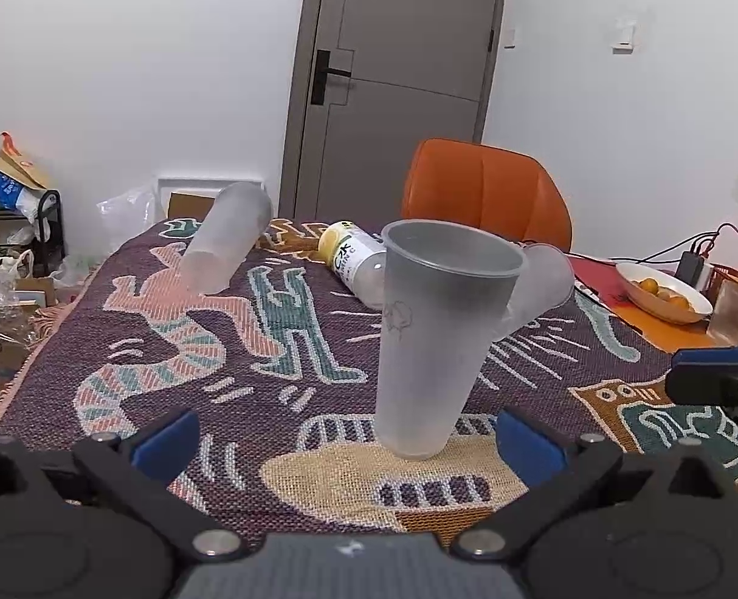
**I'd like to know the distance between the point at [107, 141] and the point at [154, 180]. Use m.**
From the point at [107, 141] to the point at [154, 180] it is 0.27 metres.

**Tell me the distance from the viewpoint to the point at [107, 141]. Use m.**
The camera sees the point at [107, 141] at a depth of 1.57 metres.

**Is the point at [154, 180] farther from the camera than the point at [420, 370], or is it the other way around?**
As for the point at [154, 180] and the point at [420, 370], the farther away is the point at [154, 180].

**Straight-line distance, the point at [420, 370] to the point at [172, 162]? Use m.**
The point at [172, 162] lies at a distance from the point at [420, 370] of about 1.77 metres.

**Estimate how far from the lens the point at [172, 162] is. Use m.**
The z-distance from the camera to the point at [172, 162] is 1.69 metres.

